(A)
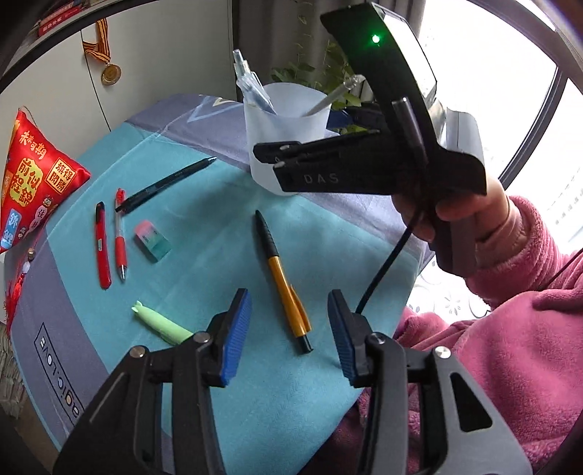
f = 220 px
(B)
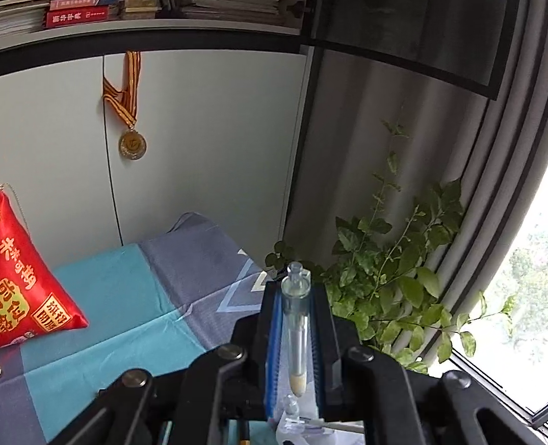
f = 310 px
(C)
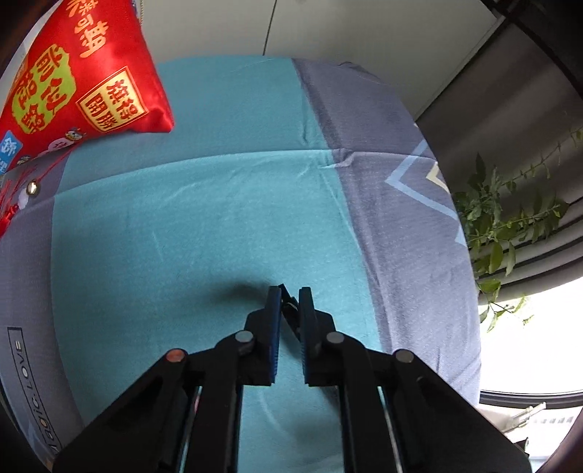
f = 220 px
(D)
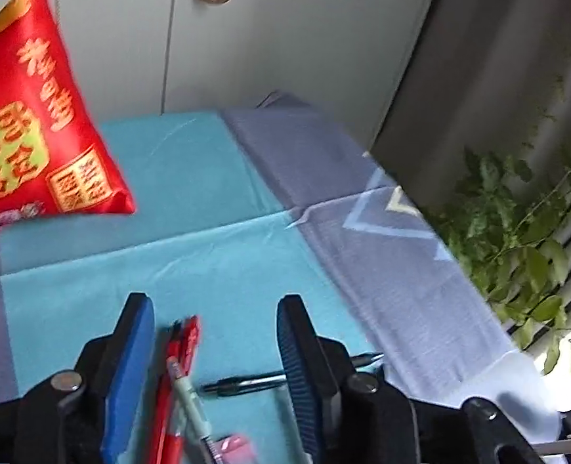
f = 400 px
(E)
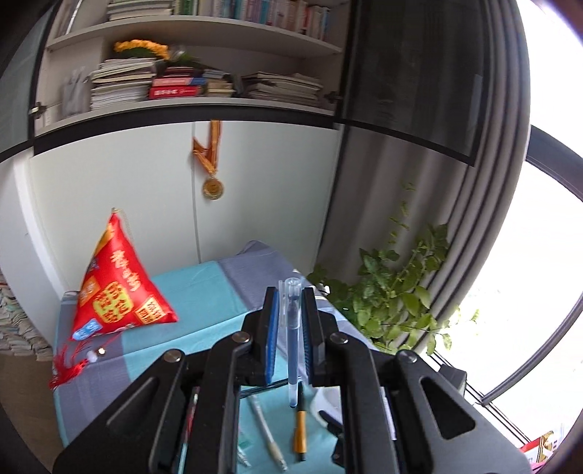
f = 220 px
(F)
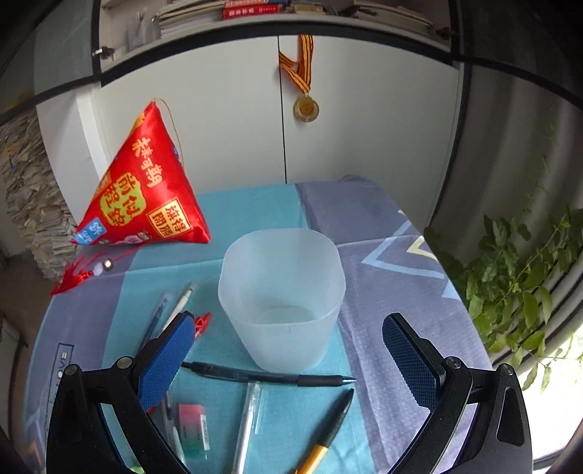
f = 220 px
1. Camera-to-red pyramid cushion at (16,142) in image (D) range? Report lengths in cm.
21.4 cm.
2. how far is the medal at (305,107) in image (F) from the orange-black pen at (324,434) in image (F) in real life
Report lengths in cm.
57.0 cm.
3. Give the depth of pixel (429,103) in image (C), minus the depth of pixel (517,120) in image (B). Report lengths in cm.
7.4 cm.
